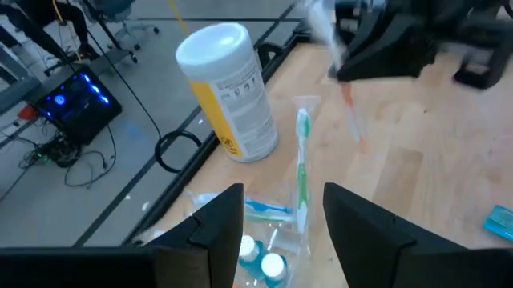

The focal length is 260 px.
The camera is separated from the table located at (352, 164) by 0.42 m.
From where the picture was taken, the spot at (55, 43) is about 2.57 m away.
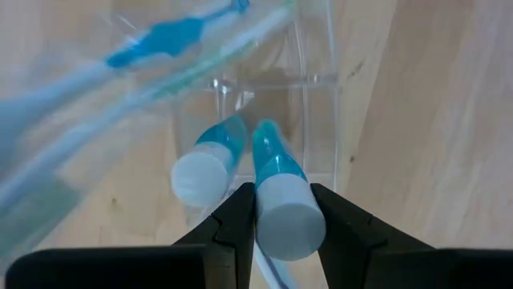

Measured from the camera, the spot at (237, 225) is 0.07 m away.
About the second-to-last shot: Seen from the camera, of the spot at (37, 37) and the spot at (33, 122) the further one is the spot at (37, 37).
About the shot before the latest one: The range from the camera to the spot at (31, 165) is 2.19 m.
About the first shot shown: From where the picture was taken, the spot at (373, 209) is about 0.08 m away.
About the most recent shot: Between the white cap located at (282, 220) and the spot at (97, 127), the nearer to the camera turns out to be the white cap located at (282, 220).
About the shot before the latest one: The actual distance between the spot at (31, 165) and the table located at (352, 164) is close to 2.75 m.
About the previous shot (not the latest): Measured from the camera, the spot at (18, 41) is 3.27 m away.
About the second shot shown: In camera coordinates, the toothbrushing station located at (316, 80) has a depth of 0.18 m.
